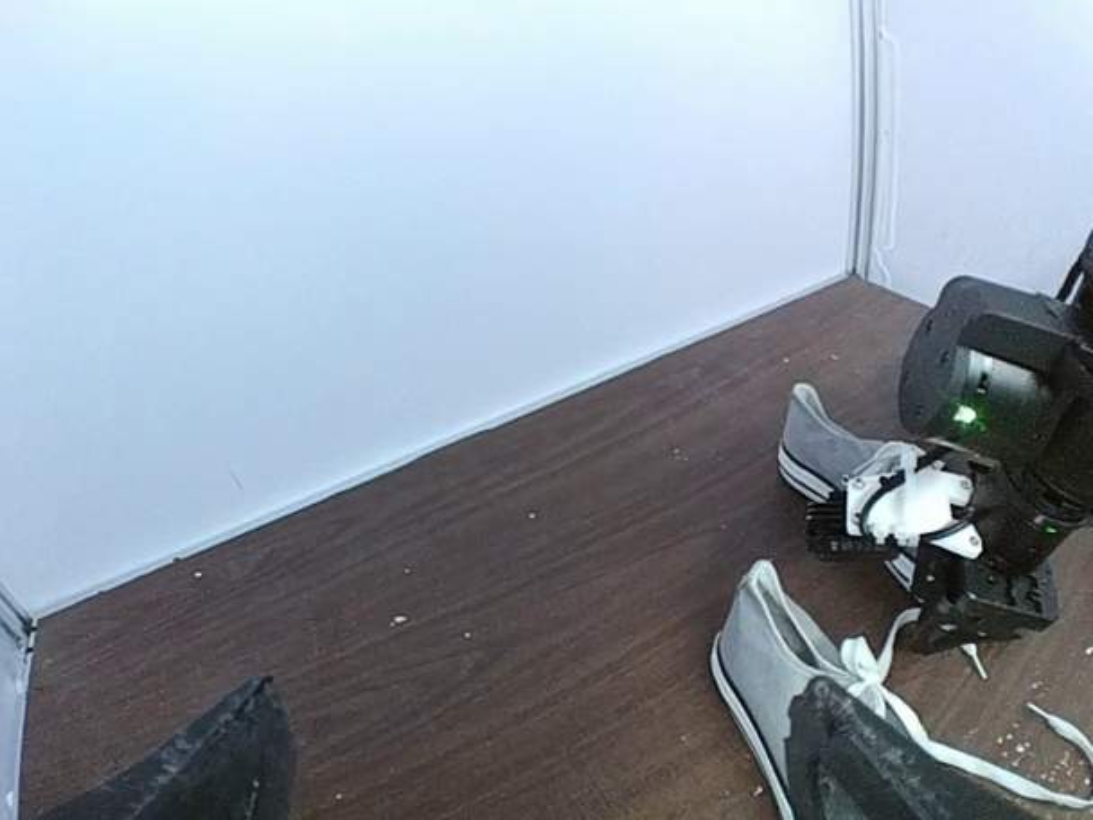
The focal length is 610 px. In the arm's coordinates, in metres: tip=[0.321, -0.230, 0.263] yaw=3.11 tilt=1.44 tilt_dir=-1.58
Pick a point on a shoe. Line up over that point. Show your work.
Shoe: at (772, 650)
Where the gripper would land: below the picture
Offset right in the picture ≈ 0.102 m
Offset up in the picture ≈ 0.130 m
Picture right, in the arm's axes = (cos(yaw), sin(yaw)) = (cos(3.11), sin(3.11)) = (-1.000, 0.032)
Picture up, in the arm's axes = (-sin(yaw), cos(yaw)) = (-0.032, -1.000)
Move = offset right · picture right + offset up · picture up = 0.102 · (-1.000, 0.032) + 0.130 · (-0.032, -1.000) = (-0.106, -0.127) m
New position = tip + move = (0.321, -0.230) + (-0.106, -0.127) = (0.215, -0.357) m
Length of the move = √((-0.106)² + (-0.127)²) = 0.165 m
Lined up before the move (within 0.02 m)? 0.165 ≥ 0.02, so no
